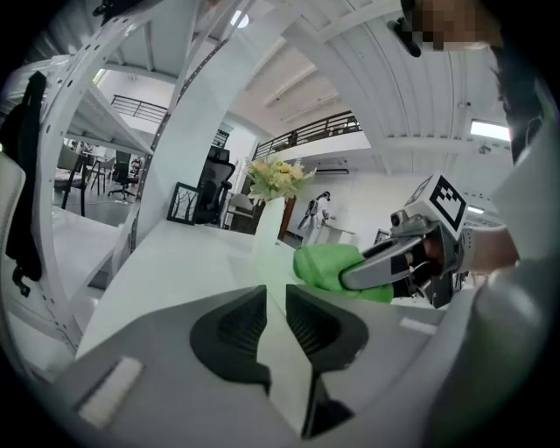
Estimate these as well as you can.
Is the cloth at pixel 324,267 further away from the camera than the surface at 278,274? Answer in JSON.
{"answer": false}
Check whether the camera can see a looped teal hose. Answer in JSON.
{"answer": false}
